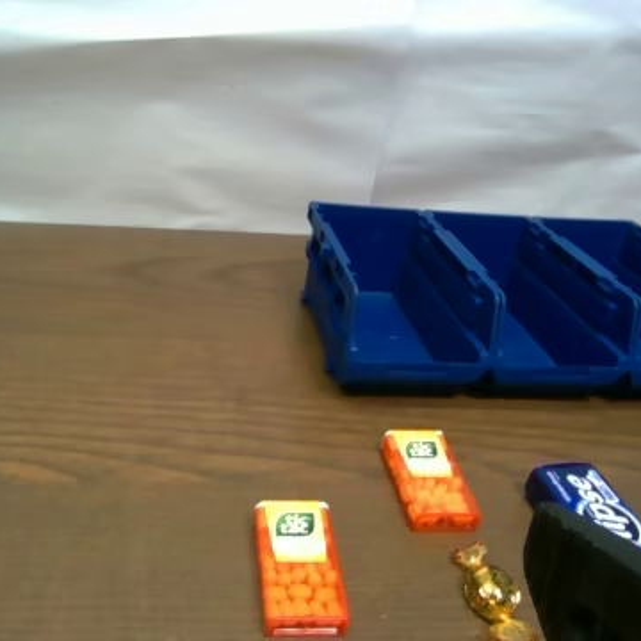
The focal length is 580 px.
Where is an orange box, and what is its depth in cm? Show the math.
Position in the image: (301, 570)
Endpoints: (261, 571), (339, 564)
Size in pixels = √((339 − 261)² + (571 − 564)²) = 78 px
True size ≈ 3.7 cm
Depth = focal length × true size / size in pixels = 580 × 3.7 / 78 = 27.5 cm
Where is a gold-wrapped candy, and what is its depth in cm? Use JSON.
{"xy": [490, 590], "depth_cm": 26.7}
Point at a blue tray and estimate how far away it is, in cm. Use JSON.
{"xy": [458, 300], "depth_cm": 40.6}
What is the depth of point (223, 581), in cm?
27.1
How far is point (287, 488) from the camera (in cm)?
32.4
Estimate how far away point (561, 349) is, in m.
0.442
